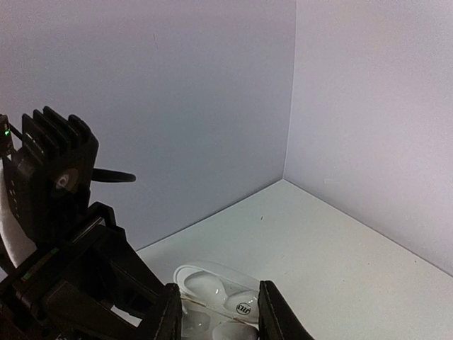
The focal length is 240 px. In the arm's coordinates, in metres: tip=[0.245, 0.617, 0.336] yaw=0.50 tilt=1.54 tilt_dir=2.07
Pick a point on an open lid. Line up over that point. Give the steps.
Open lid: at (219, 282)
Going straight down, the gripper lands at: (220, 317)
Error right in the picture ~ 0.000 m
Error up in the picture ~ 0.014 m
Picture right, in the arm's axes = (cos(yaw), sin(yaw)) = (cos(0.50), sin(0.50)) = (0.878, 0.479)
Picture up, in the arm's axes = (-sin(yaw), cos(yaw)) = (-0.479, 0.878)
Move = error right * picture right + error up * picture up = 0.000 * (0.878, 0.479) + 0.014 * (-0.479, 0.878) = (-0.007, 0.012) m
New position = tip + move = (0.245, 0.617) + (-0.007, 0.012) = (0.238, 0.629) m
Distance to move = sqrt((-0.007)**2 + 0.012**2) = 0.014 m
Lined up before the move (within 0.02 m)? 0.014 < 0.02, so yes
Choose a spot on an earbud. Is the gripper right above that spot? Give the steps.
Earbud: at (235, 331)
Going straight down, the gripper lands at: (220, 317)
Error right in the picture ~ 0.006 m
Error up in the picture ~ -0.007 m
Picture right, in the arm's axes = (cos(yaw), sin(yaw)) = (cos(0.50), sin(0.50)) = (0.878, 0.479)
Picture up, in the arm's axes = (-sin(yaw), cos(yaw)) = (-0.479, 0.878)
Move = error right * picture right + error up * picture up = 0.006 * (0.878, 0.479) + (-0.007) * (-0.479, 0.878) = (0.009, -0.003) m
New position = tip + move = (0.245, 0.617) + (0.009, -0.003) = (0.254, 0.614) m
Distance to move = sqrt(0.009**2 + (-0.003)**2) = 0.009 m
Lined up (within 0.02 m)? 0.009 < 0.02, so yes
